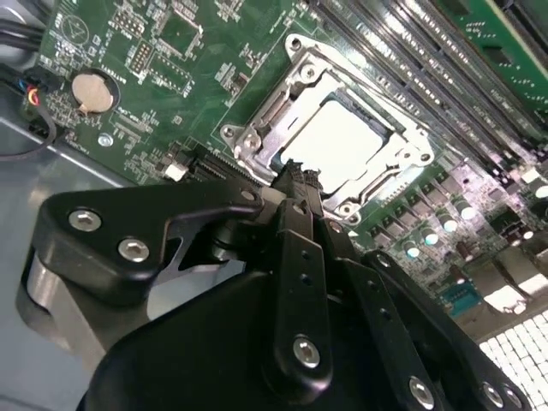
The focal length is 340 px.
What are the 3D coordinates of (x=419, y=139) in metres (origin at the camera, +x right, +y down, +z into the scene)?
(0.079, -0.034, 0.181)

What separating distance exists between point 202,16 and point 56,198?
0.116 m

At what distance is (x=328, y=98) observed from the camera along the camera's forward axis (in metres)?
0.167

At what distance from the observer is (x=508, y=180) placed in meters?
0.177

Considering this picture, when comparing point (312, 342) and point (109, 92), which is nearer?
point (312, 342)

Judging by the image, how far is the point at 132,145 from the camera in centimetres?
18.9

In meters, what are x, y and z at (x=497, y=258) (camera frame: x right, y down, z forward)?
(0.149, 0.036, 0.224)

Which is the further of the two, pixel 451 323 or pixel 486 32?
pixel 486 32

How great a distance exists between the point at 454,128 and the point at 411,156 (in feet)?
0.083

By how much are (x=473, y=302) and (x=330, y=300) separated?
199 millimetres

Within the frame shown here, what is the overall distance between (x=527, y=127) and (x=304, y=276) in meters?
0.163

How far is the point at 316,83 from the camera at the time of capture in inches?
6.35

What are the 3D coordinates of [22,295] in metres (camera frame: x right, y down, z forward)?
(-0.057, 0.021, 0.077)

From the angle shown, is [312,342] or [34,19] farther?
[34,19]

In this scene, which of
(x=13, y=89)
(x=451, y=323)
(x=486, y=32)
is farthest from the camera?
(x=13, y=89)

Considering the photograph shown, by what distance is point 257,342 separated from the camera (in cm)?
6.7

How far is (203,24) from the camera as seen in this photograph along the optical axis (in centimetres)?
15.4

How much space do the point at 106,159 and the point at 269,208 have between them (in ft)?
0.404

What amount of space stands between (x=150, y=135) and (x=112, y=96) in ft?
0.089

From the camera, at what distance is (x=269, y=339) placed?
6.4 cm

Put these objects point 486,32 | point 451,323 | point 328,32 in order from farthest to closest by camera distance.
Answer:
point 328,32 → point 486,32 → point 451,323

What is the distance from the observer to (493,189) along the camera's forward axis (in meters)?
0.198

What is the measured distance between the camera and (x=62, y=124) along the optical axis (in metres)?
0.183
